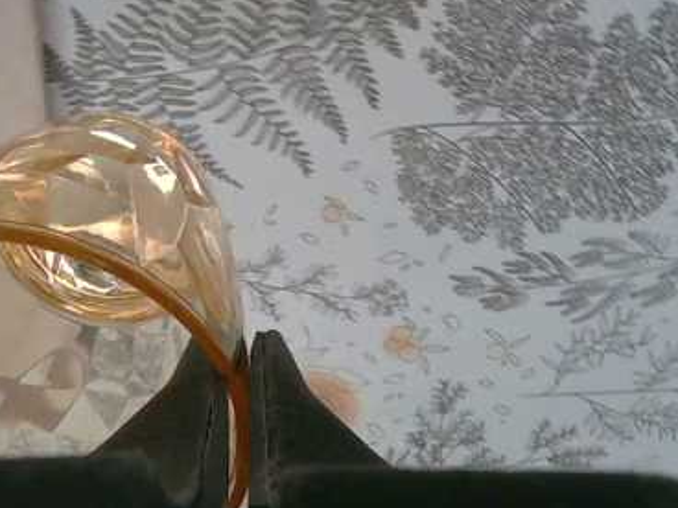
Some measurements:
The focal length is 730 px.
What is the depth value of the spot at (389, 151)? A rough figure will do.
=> 293 millimeters
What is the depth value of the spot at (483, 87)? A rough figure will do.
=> 285 millimeters
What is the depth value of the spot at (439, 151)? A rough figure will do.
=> 294 millimeters
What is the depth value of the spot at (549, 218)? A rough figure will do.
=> 303 millimeters
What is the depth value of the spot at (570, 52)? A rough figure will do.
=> 282 millimeters
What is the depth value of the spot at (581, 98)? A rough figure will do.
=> 287 millimeters
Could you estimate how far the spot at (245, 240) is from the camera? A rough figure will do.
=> 305 millimeters
